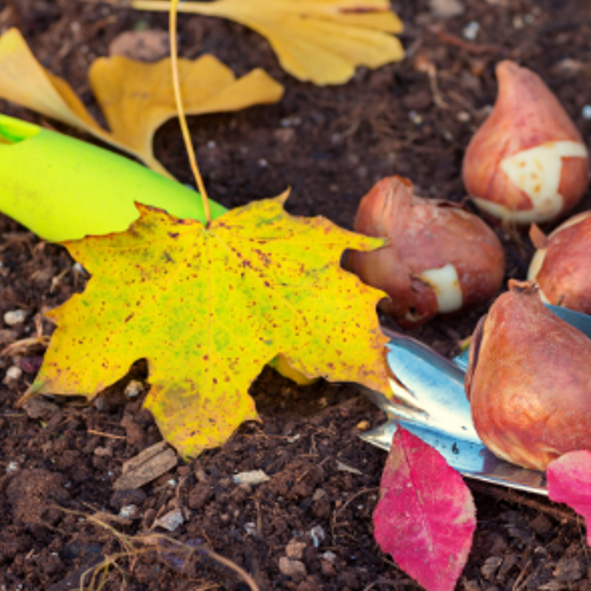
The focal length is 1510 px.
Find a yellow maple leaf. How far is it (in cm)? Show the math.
Position in the image: (214, 316)
Opposite edges: (53, 336), (382, 296)
Apparent size = √((382 - 53)² + (336 - 296)²) = 331 px
Real size ≈ 8.6 cm
Depth = focal length · real size / apparent size = 1510 · 8.6 / 331 = 39.2 cm
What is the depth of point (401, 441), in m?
0.38
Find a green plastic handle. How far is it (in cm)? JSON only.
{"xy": [35, 175], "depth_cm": 42.9}
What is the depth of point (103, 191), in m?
0.42
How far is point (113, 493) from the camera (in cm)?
38.7
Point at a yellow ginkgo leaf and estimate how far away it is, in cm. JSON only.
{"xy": [119, 93], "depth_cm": 47.8}
